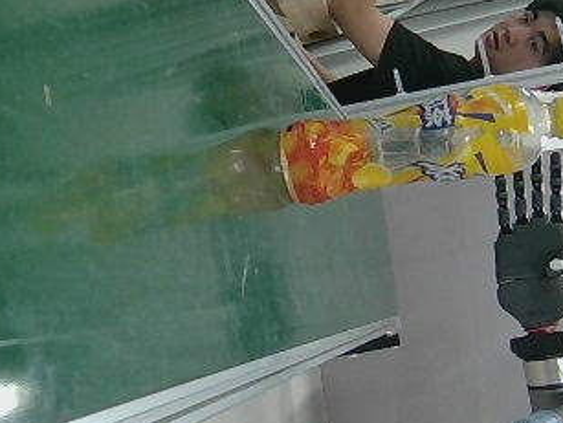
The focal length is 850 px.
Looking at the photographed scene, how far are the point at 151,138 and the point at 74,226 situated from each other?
0.321 feet

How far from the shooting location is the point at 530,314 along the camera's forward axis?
50.32 inches

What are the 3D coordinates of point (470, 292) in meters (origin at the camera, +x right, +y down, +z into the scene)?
(0.362, 0.155, 1.634)

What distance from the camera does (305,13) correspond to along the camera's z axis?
1963mm

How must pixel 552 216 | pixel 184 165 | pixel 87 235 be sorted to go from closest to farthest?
pixel 87 235, pixel 184 165, pixel 552 216

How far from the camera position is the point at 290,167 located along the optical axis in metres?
0.644

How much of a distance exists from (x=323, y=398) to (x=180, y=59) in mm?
1336

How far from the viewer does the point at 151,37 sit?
39.5 cm

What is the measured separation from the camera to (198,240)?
411mm

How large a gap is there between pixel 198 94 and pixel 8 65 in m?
0.203

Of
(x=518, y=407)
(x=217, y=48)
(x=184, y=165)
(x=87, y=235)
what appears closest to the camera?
(x=87, y=235)

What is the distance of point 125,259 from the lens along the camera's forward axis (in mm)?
318

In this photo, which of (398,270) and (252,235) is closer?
(252,235)

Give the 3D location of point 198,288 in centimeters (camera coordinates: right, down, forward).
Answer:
(-3.9, 3.7, 39.9)

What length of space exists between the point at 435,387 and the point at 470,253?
0.267m

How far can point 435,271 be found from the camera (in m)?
1.654

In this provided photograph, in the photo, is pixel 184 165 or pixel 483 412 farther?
pixel 483 412

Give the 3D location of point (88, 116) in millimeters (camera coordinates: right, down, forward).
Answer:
(-70, -35, 308)

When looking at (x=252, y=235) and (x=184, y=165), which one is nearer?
(x=184, y=165)

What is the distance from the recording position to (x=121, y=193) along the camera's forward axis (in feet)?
1.072

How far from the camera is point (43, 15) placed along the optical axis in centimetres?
28.6

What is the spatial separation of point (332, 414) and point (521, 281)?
0.560 metres

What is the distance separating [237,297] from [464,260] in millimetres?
1241
